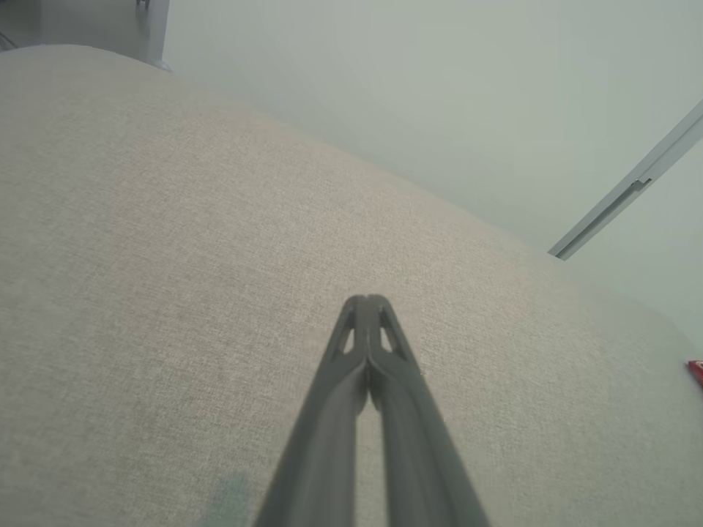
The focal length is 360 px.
Pixel (x=4, y=84) is at a depth of 11.6 in.
Of pixel (x=694, y=165) and pixel (x=678, y=454), the one farther from the camera is pixel (x=694, y=165).
Pixel (x=537, y=430) lies at roughly 9.9 in from the camera.
Straight-line distance, pixel (x=678, y=454) to pixel (x=620, y=478): 4.5 in.
From where the picture was taken, pixel (x=620, y=478) is about 10.1 in away.
